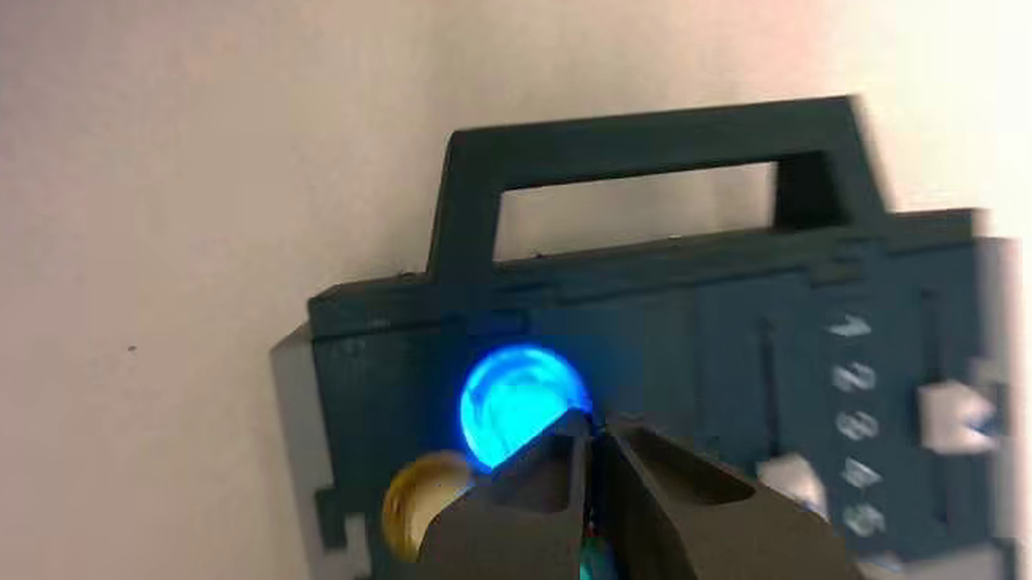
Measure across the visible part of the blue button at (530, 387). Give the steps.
Real span ≈ 3.3 cm
Edge pixels: (460, 430), (570, 364)
Span in pixels = √((570 - 460)² + (430 - 364)²) = 128 px
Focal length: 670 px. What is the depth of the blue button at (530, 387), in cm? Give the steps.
Depth = focal length × real span / span in pixels = 670 × 3.3 / 128 = 17.3 cm
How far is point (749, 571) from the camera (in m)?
0.07
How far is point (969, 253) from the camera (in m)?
0.20
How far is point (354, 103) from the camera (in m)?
0.24
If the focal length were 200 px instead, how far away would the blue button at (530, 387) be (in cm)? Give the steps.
Depth = focal length × real span / span in pixels = 200 × 3.3 / 128 = 5.2 cm
